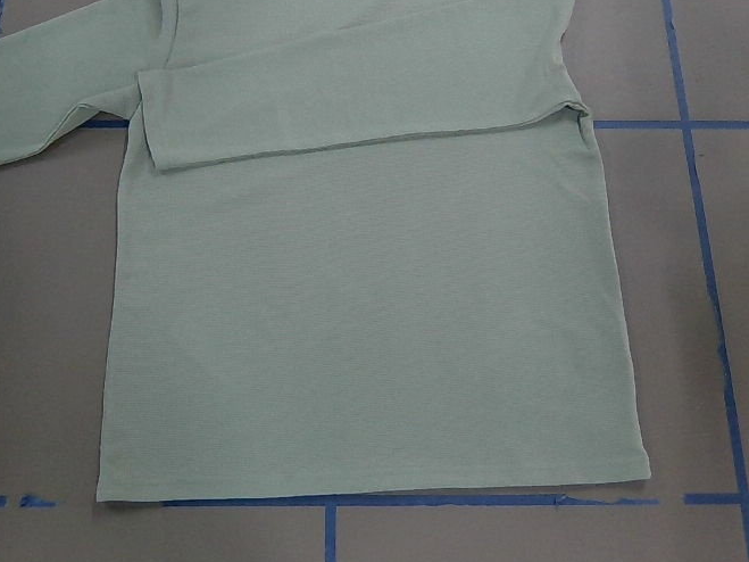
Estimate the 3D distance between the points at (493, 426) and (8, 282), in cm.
51.8
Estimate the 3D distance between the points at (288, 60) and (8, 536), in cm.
56.9
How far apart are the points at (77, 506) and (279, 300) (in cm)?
27.3
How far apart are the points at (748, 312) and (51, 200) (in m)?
0.747
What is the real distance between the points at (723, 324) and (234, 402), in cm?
50.6
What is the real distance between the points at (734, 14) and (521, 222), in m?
0.384
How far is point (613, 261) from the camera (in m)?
0.841
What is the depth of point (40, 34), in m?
0.932
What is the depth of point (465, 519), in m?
0.757
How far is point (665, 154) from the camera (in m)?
0.893
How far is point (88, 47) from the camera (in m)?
0.930
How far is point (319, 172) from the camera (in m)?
0.878
